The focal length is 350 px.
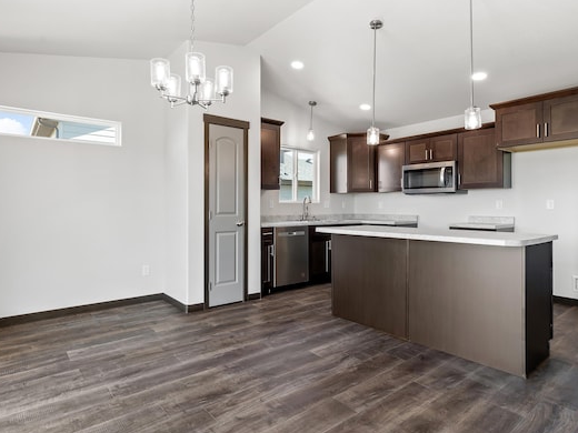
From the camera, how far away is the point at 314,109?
5.90 m

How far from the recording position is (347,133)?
19.8 ft

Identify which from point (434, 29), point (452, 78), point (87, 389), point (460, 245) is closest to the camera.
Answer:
point (87, 389)

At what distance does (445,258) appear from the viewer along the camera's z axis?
2.89 metres

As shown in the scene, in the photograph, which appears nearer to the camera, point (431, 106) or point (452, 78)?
point (452, 78)

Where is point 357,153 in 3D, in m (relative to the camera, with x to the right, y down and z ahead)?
(1.15, -1.07, 6.08)

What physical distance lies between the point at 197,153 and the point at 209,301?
5.58 feet

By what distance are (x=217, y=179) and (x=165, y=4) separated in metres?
1.82

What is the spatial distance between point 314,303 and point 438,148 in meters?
2.95

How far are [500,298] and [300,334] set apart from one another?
1623mm

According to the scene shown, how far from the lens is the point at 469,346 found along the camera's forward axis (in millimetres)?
2773

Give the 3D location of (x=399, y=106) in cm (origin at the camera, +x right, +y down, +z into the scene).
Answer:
(161, -163, 529)

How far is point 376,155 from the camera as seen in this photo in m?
6.06

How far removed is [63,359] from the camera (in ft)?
8.77

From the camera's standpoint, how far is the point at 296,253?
16.6 feet

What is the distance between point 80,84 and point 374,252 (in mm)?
3578

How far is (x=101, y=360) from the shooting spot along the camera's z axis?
8.75ft

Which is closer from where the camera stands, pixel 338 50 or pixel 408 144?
pixel 338 50

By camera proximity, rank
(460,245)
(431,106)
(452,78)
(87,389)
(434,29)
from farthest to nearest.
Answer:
(431,106)
(452,78)
(434,29)
(460,245)
(87,389)

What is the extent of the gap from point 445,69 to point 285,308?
331 cm

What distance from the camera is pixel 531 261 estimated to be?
2571 mm

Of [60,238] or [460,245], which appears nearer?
[460,245]

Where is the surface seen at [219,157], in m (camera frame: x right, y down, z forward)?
(-0.82, -0.70, 4.14)
